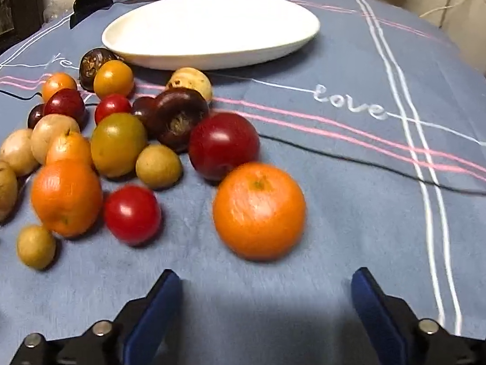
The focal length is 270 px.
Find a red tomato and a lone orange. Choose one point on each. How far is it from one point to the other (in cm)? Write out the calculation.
Red tomato: pixel (132, 214), depth ≈ 12.0 cm
Lone orange: pixel (259, 211), depth ≈ 11.6 cm
Difference in the image plane ≈ 6.2 cm
Depth difference = 12.0 − 11.6 = 0.4 cm
Distance = √(difference in the image plane² + depth difference²) = √(6.2² + 0.4²) = 6.2 cm
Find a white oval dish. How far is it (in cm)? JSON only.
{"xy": [211, 28], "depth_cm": 29.1}
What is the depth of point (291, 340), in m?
0.113
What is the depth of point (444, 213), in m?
0.157
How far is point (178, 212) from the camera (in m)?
0.148
